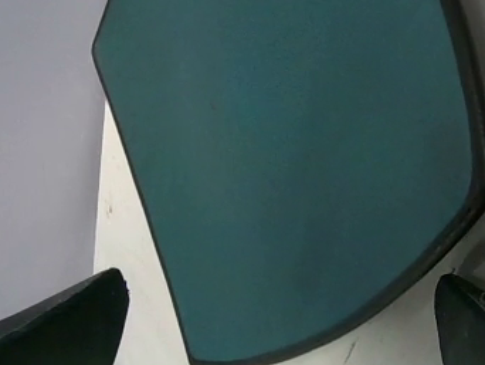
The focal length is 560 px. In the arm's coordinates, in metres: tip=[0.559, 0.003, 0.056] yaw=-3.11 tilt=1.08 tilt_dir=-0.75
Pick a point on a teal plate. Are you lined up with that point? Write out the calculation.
Teal plate: pixel (285, 63)
Spot straight below the gripper: (342, 274)
Offset right in the image ≈ -0.031 m
Offset up in the image ≈ 0.061 m
Image right, in the arm's axes = (cos(yaw), sin(yaw)) = (cos(-3.11), sin(-3.11)) = (-1.000, -0.032)
Image up, in the arm's axes = (-sin(yaw), cos(yaw)) = (0.032, -1.000)
Move = offset right × image right + offset up × image up = -0.031 × (-1.000, -0.032) + 0.061 × (0.032, -1.000) = (0.033, -0.060) m
Goal = tip + move = (0.559, 0.003) + (0.033, -0.060) = (0.592, -0.057) m
Distance to move = √(0.033² + (-0.060)²) = 0.068 m
Lined up (within 0.02 m)? 0.068 ≥ 0.02, so no
